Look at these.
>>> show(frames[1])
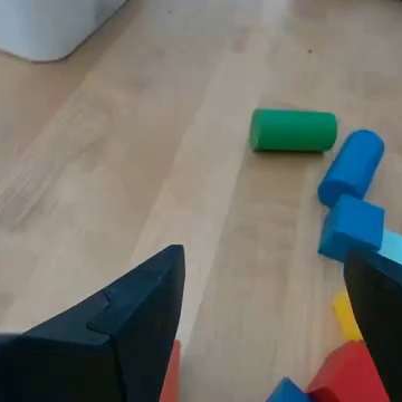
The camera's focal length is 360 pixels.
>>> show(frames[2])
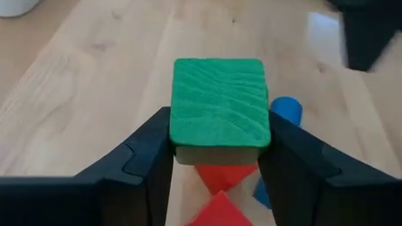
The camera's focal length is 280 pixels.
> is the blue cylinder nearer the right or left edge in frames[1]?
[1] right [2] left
1
